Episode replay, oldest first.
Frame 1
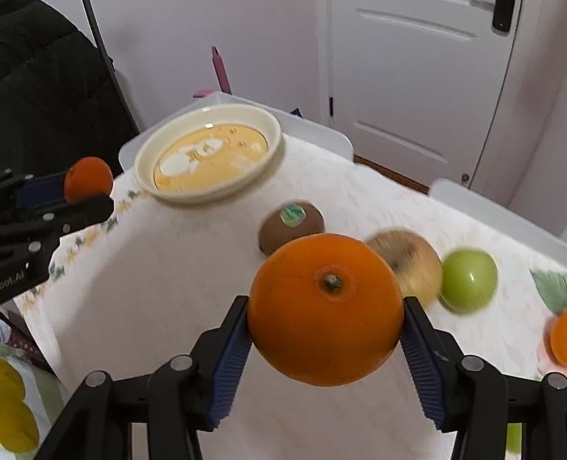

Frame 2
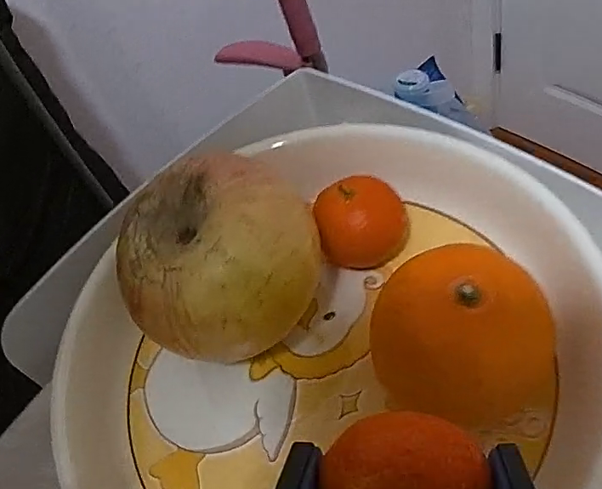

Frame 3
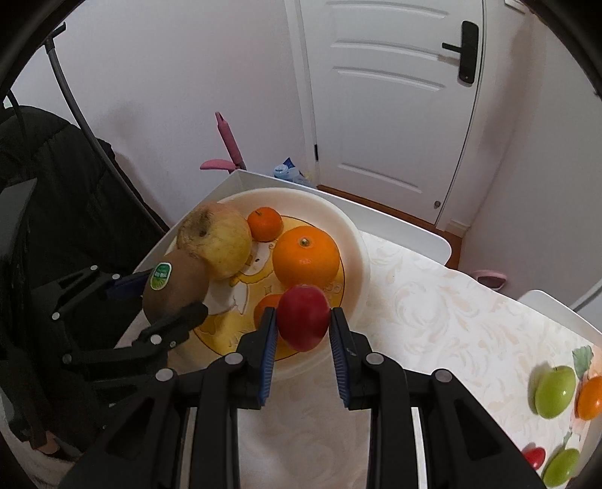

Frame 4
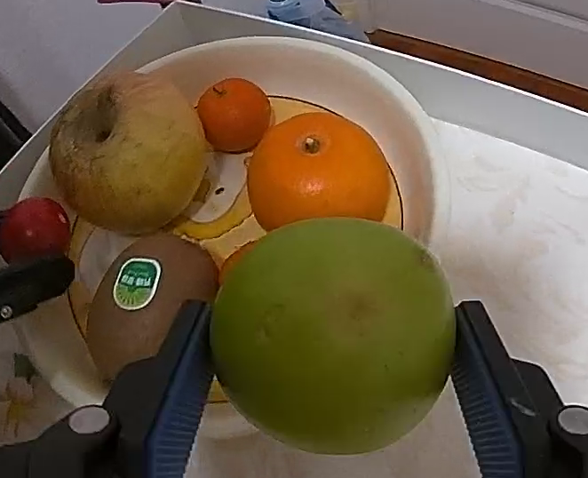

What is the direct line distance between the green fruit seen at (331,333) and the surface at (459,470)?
A string stretched from the green fruit seen at (331,333) to the surface at (459,470) would measure 4.5 inches.
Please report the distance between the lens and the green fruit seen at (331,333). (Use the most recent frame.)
Relative to the camera, the green fruit seen at (331,333) sits at a depth of 3.8 inches.
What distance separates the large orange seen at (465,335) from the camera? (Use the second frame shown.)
The large orange seen at (465,335) has a depth from the camera of 5.0 inches.
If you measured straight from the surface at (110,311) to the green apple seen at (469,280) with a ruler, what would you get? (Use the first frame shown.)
Measured point to point, the surface at (110,311) and the green apple seen at (469,280) are 12.8 inches apart.
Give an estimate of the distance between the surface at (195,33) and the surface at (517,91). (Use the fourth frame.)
The actual distance between the surface at (195,33) and the surface at (517,91) is close to 7.5 inches.
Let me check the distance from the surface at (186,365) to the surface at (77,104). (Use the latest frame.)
As the crow flies, the surface at (186,365) to the surface at (77,104) is 6.4 inches.
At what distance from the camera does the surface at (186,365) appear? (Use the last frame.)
The range from the camera to the surface at (186,365) is 3.7 inches.
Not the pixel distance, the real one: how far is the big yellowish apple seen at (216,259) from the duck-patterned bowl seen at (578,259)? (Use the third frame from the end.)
The distance from the big yellowish apple seen at (216,259) to the duck-patterned bowl seen at (578,259) is 4.4 inches.
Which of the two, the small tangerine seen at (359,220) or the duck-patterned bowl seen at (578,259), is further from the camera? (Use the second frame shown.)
Of the small tangerine seen at (359,220) and the duck-patterned bowl seen at (578,259), the one farther from the camera is the small tangerine.
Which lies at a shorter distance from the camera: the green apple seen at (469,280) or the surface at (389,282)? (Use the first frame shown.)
For the green apple seen at (469,280) versus the surface at (389,282), closer to the camera is the surface at (389,282).
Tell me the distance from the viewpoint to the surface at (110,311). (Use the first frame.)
The surface at (110,311) is at a depth of 10.4 inches.
